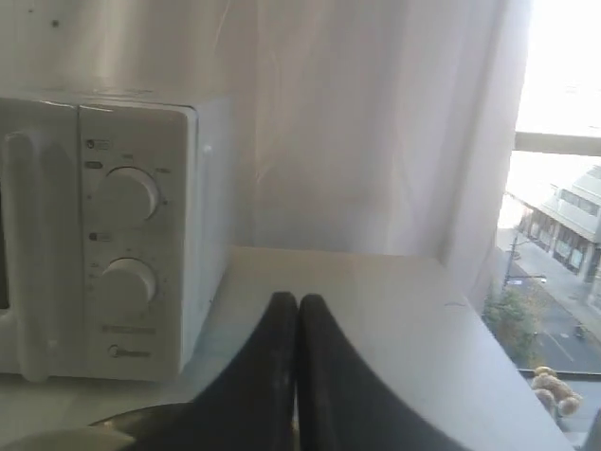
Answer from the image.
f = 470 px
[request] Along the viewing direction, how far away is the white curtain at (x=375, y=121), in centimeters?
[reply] Roughly 70.0 cm.
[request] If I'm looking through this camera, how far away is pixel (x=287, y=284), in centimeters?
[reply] 60.6 cm or so.
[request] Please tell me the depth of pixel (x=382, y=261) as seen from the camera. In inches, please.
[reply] I'd estimate 27.4 in.
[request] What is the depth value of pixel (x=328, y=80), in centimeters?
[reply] Pixel (x=328, y=80) sits about 67.4 cm away.
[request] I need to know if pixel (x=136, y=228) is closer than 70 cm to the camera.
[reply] Yes
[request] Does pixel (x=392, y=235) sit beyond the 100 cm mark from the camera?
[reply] No
